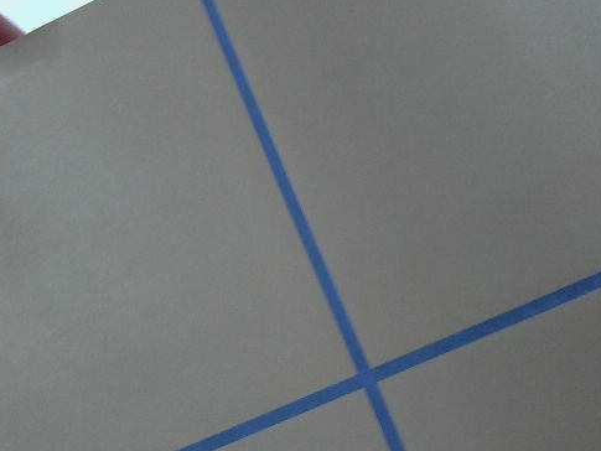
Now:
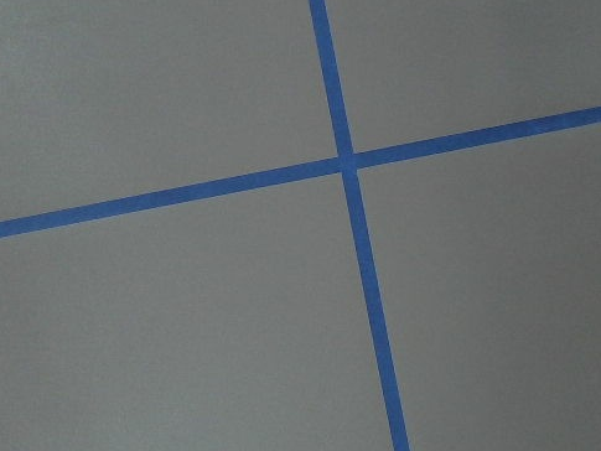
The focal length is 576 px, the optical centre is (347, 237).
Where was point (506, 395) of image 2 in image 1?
out of view
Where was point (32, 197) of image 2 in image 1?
[143, 412]
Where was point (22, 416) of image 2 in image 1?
out of view
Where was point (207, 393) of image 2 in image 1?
out of view
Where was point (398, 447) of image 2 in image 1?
out of view
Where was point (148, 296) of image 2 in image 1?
out of view
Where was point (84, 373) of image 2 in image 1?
out of view
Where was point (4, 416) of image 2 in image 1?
out of view
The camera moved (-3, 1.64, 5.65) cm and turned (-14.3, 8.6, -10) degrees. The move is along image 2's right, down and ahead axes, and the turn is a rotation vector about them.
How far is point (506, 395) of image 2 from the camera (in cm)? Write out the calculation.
Match in image 1: out of view, so can't triangulate
Depth ≈ 37.0 cm
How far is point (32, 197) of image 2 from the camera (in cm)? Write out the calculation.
Match in image 1: (143, 412)
Lens distortion: small
Without the rotation = (143, 412) rotated by (14.3, -8.6, 10) degrees = (33, 224)
Parallax in y = 224 - 197 = 27 px
Pixels from centre = 224 - 237 = -13 px
Depth = (focal length × move down - pixels from centre × move ahead) / parallax = (576 × 1.64 - (-13) × 5.65) / 27 = (944.64 - (-73.45)) / 27 = 1018.09 / 27 = 37.7 cm
